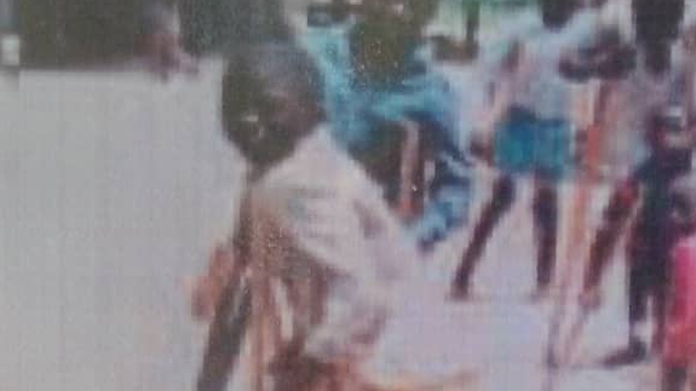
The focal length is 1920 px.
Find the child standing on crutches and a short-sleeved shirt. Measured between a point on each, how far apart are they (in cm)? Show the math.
Child standing on crutches: pixel (310, 274), depth ≈ 393.2 cm
Short-sleeved shirt: pixel (329, 245), depth ≈ 392.9 cm
Offset in the image plane ≈ 7.1 cm
Depth offset = 393.2 - 392.9 = 0.3 cm
Distance = √(offset in the image plane² + depth offset²) = √(7.1² + 0.3²) = 7.1 cm
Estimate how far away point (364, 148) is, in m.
3.903
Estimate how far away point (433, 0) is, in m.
3.901
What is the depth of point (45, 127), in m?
3.910
